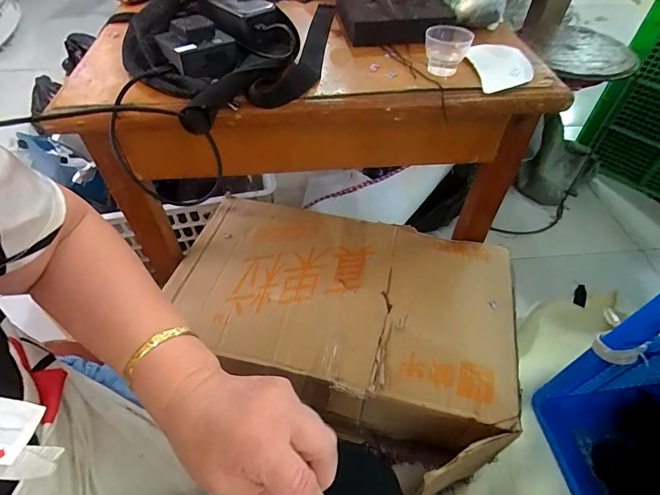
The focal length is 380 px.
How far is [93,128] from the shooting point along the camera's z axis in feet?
1.445

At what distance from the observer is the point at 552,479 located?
701mm

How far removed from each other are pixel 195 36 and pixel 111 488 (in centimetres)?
46.7

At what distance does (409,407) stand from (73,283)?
0.438 meters

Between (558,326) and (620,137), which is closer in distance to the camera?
(558,326)

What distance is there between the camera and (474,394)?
51.7 cm

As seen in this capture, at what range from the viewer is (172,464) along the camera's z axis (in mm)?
314

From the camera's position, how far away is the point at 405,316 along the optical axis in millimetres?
575

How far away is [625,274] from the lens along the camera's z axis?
39.12 inches

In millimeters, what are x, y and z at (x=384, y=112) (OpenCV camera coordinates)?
(65, -162, 458)

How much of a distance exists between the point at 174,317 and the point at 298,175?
33.95 inches

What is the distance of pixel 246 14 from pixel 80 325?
1.316ft

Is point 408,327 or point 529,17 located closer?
point 408,327

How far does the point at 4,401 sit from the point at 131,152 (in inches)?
14.81

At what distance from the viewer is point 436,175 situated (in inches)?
36.54

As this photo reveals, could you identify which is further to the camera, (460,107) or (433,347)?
(433,347)

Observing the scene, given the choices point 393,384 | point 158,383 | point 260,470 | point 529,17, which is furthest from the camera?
point 529,17

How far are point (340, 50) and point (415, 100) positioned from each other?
0.143 metres

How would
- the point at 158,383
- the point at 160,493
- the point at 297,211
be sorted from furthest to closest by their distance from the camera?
the point at 297,211
the point at 160,493
the point at 158,383

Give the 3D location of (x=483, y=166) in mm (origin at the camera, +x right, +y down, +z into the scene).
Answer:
(236, -124, 588)

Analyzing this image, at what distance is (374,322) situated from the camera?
56.7 centimetres

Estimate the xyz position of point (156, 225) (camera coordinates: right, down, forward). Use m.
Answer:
(-0.269, -0.034, 0.592)

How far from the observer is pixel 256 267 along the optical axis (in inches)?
24.89
